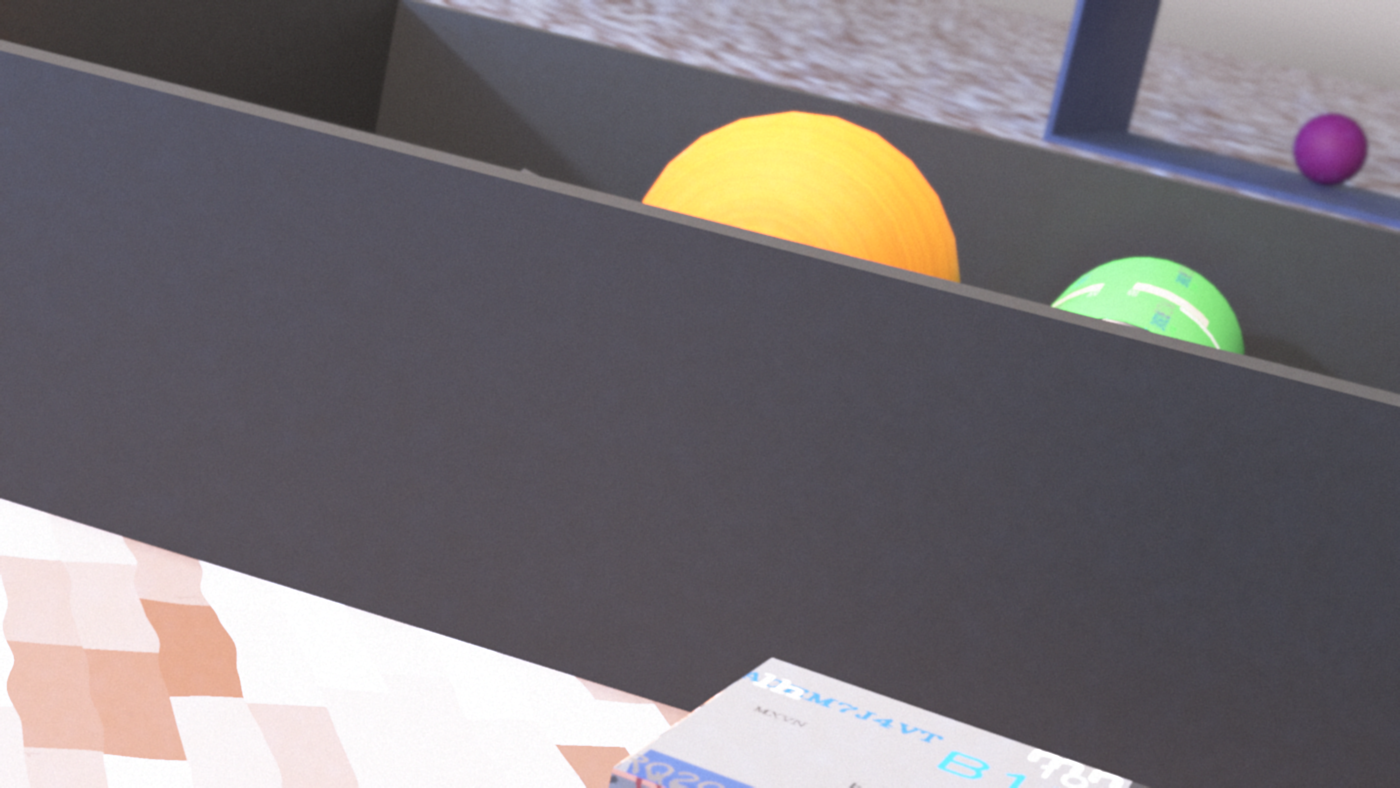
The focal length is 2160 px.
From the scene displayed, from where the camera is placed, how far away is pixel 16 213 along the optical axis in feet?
1.181

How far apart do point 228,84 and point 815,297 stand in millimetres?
277

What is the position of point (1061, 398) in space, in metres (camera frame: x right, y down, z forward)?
(0.053, 0.001, 0.317)

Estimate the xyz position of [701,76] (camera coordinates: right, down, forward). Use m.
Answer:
(0.000, -0.091, 0.621)

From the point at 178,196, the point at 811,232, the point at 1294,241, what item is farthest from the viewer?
the point at 1294,241

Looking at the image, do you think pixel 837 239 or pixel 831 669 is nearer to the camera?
pixel 831 669

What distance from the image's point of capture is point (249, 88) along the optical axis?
0.567 metres

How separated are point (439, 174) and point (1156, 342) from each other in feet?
0.370

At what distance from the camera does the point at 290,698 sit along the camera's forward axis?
1.028ft

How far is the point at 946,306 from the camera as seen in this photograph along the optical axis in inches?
12.57

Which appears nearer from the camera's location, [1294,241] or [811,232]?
[811,232]

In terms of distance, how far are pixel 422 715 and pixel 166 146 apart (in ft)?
0.340

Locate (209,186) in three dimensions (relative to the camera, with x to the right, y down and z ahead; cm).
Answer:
(-7.9, -3.4, 34.9)

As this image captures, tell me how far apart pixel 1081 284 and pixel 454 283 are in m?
0.239

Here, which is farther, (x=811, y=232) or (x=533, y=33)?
(x=533, y=33)

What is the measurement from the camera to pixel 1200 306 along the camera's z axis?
52.3cm

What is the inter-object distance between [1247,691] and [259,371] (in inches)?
6.41

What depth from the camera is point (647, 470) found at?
0.336 metres

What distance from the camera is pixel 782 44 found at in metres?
2.072

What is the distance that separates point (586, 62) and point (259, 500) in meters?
0.299

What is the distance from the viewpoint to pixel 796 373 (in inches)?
12.89

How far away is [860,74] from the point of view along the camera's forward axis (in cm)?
188.9

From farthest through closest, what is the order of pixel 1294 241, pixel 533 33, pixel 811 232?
pixel 533 33
pixel 1294 241
pixel 811 232
